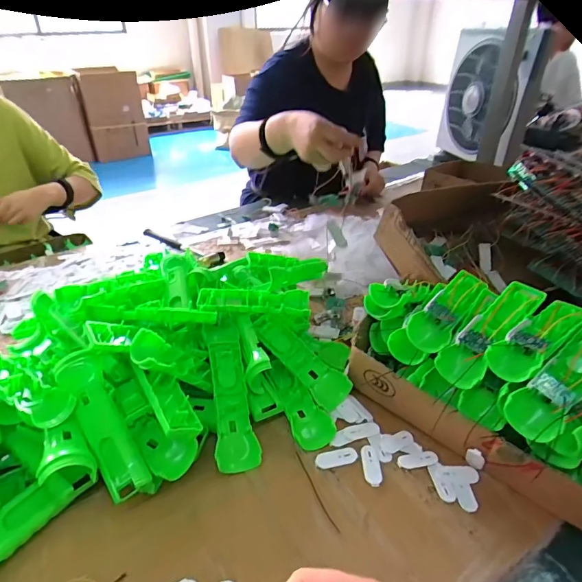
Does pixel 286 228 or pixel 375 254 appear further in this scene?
pixel 286 228

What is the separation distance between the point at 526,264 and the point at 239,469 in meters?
0.586

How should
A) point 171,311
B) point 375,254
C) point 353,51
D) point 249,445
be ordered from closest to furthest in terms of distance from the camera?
point 249,445 → point 171,311 → point 375,254 → point 353,51

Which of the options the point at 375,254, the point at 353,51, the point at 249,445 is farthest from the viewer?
the point at 353,51

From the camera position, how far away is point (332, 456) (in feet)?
1.619

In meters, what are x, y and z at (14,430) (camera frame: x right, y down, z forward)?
(-0.300, 0.151, 0.451)

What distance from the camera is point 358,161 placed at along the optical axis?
118.1cm

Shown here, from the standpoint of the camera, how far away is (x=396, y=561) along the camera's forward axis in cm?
40.2

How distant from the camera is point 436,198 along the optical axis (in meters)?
0.781

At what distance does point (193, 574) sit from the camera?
0.397 m

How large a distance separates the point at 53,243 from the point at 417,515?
105.8 centimetres

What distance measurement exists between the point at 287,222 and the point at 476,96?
2.375 ft

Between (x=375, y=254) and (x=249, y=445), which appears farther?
(x=375, y=254)

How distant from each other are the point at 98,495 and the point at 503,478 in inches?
17.60

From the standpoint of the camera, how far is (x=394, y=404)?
0.535 meters

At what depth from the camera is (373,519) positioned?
0.433 m

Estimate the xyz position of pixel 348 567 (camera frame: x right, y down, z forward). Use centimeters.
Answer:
(5.5, 26.7, 40.3)

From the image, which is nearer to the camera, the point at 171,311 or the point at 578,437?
the point at 578,437

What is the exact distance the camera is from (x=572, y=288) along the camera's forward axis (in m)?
0.672

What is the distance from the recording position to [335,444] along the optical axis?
0.508 metres

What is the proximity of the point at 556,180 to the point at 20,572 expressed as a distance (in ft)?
3.009

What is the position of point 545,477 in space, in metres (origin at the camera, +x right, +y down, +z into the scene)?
(0.259, 0.189, 0.423)

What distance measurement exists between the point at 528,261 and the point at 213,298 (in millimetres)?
538
